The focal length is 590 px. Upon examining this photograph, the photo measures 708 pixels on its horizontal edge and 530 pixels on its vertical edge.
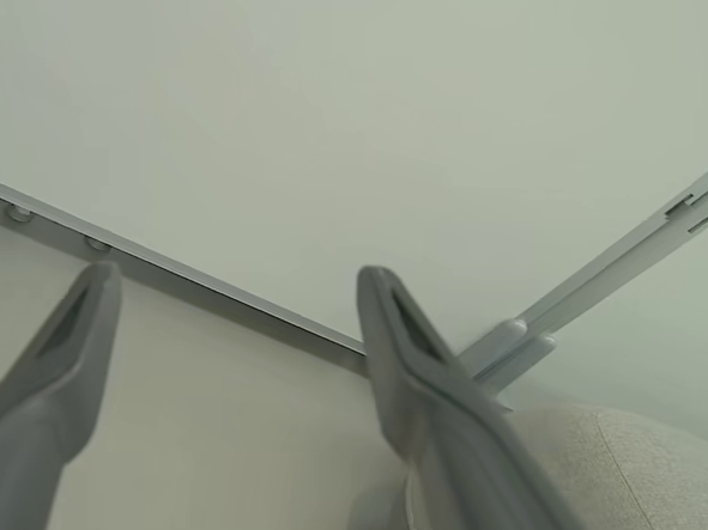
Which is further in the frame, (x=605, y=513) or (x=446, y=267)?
(x=446, y=267)

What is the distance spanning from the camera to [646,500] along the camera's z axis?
0.546 meters

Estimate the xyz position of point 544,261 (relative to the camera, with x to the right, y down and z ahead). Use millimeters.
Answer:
(245, -7, 833)

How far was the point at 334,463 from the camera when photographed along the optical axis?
0.802 m

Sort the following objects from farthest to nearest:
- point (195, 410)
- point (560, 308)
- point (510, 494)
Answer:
point (560, 308), point (195, 410), point (510, 494)

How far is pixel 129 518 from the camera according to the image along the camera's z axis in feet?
1.810

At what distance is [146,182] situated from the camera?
637 millimetres

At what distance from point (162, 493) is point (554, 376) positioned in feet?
2.195

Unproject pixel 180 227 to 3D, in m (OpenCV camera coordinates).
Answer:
(-0.208, -0.047, 0.689)

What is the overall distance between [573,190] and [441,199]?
0.515ft

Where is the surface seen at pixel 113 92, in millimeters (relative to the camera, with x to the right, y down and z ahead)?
(-241, -179, 556)

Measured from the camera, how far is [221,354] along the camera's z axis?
788mm

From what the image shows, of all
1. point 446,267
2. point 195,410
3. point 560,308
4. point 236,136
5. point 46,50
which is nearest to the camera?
point 46,50

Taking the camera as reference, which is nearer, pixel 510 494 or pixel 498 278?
pixel 510 494

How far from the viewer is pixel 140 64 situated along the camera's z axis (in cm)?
54.3

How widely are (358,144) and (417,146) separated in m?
0.066

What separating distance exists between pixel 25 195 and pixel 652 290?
84.5 cm

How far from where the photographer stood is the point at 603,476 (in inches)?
22.09

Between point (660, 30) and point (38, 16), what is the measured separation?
0.603 m

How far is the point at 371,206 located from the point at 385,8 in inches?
9.18

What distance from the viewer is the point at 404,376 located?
85 millimetres

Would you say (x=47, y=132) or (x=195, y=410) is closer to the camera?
(x=47, y=132)

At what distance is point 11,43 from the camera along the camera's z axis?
19.71 inches
